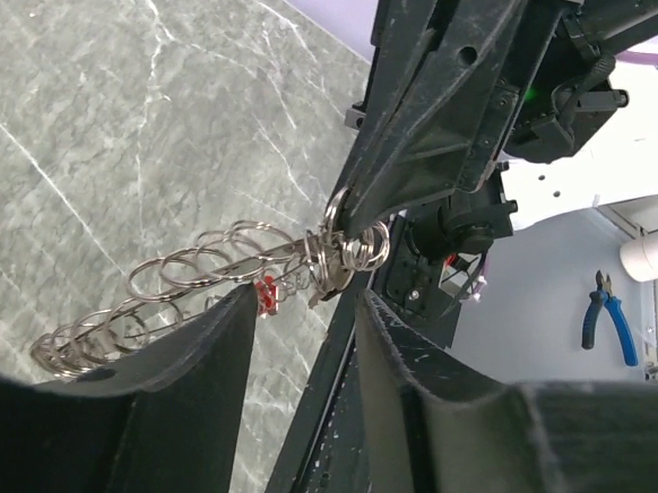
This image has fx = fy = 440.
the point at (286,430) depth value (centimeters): 43
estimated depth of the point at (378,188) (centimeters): 16
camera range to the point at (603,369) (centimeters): 67
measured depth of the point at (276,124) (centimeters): 55
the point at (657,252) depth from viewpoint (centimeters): 75
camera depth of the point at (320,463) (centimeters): 43
